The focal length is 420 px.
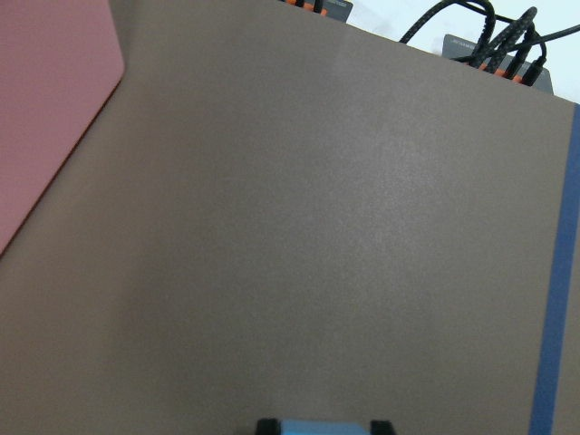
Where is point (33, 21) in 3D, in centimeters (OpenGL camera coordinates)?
(-8.2, 6.2, -13.3)

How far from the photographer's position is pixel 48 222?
0.186 metres

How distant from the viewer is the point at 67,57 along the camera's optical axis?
0.158m

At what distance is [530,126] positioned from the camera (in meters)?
0.230

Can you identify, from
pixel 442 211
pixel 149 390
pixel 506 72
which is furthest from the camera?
pixel 506 72

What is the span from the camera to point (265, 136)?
0.212 metres

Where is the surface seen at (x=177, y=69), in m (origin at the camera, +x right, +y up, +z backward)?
(-0.060, 0.077, -0.219)

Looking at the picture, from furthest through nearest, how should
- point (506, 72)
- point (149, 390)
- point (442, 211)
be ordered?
point (506, 72) → point (442, 211) → point (149, 390)

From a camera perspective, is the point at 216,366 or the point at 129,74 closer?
the point at 216,366

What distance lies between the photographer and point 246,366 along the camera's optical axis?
0.176 m

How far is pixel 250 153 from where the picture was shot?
0.208 metres

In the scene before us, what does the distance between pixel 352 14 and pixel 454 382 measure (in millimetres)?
323

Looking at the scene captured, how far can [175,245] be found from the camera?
0.621ft

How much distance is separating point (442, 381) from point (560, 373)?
5.6 centimetres

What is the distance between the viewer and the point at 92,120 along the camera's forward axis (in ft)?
0.667

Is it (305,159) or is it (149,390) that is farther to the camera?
(305,159)

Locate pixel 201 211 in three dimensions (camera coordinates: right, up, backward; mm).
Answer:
(-42, 2, -196)

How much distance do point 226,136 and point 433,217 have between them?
11.0 centimetres

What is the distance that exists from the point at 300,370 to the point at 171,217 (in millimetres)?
89

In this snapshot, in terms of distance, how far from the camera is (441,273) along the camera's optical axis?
0.198 m

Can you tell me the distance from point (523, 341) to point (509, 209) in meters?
0.064

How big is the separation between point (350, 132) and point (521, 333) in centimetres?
12.5

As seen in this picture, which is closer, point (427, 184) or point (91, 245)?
point (91, 245)
